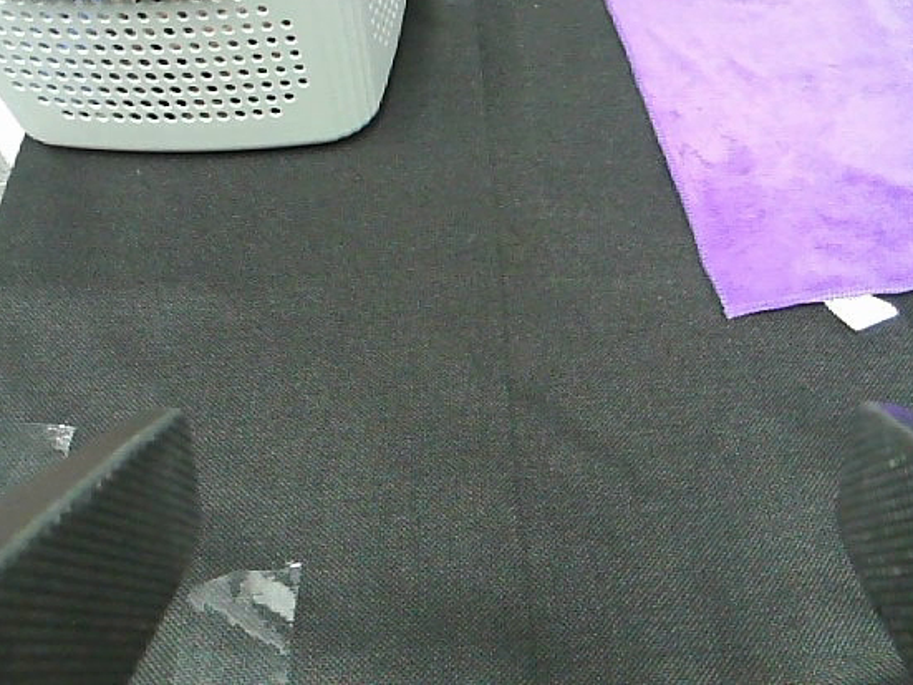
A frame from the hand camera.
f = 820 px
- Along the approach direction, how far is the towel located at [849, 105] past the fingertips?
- 0.333 m
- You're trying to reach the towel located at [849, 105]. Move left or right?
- right
